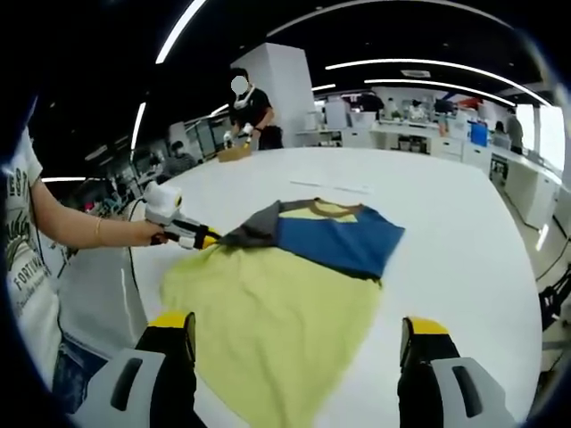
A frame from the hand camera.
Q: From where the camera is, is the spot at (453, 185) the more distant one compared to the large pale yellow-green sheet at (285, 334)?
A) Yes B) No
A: A
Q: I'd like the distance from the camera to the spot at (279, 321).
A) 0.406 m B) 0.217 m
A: B
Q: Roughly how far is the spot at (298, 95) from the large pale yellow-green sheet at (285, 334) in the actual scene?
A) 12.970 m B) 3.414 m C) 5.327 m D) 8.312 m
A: B
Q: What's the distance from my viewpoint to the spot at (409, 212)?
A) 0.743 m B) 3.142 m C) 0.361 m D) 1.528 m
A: C
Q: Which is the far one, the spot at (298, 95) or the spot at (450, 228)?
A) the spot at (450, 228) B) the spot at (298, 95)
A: B
